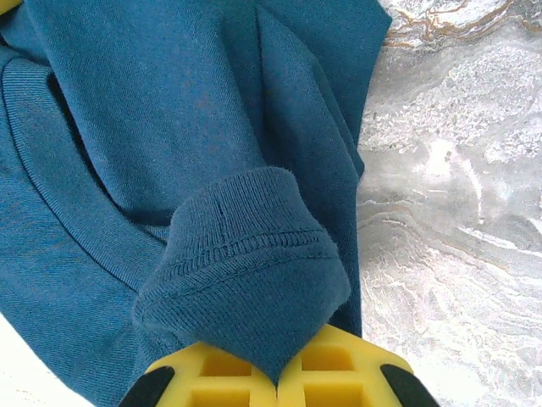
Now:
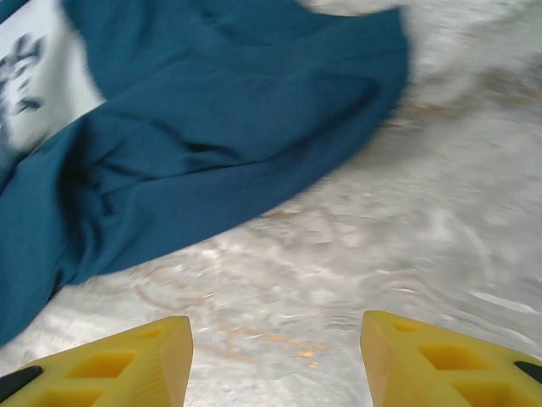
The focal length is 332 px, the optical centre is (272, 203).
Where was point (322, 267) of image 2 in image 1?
hidden
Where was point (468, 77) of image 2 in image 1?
out of view
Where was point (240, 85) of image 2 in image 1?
out of view
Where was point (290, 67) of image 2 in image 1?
out of view
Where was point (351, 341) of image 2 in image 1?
hidden
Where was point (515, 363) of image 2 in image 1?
on the gripper
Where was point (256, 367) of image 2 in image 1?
hidden
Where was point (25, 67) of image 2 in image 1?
out of view
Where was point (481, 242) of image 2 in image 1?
[476, 176]
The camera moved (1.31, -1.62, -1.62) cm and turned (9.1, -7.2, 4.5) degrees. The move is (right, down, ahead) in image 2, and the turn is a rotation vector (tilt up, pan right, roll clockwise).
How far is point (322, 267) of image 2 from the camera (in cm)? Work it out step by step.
Same point in image 1: hidden, so can't triangulate
Estimated depth ≈ 18.8 cm
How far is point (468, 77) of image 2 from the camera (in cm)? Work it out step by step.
Same point in image 1: out of view, so can't triangulate
Estimated depth ≈ 17.1 cm
